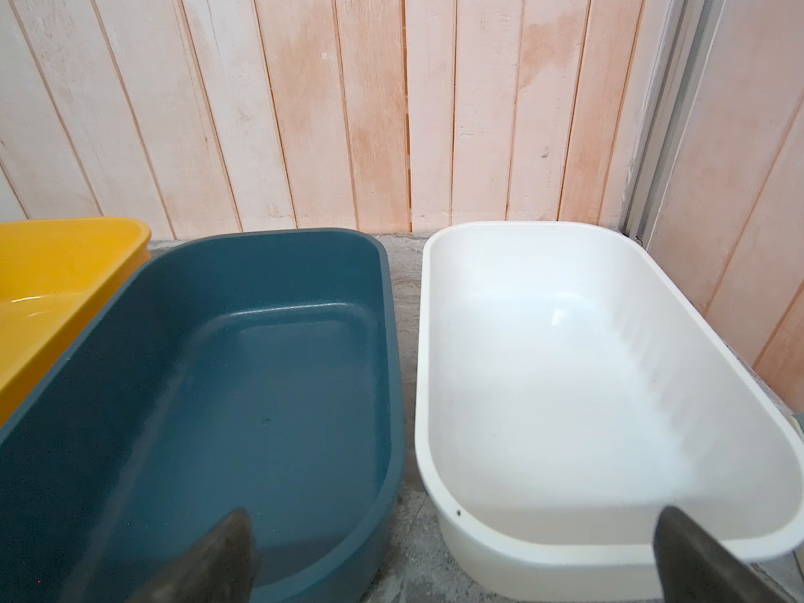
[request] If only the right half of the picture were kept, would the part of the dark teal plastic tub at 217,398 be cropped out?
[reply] Yes.
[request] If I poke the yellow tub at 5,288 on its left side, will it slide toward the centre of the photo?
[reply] Yes.
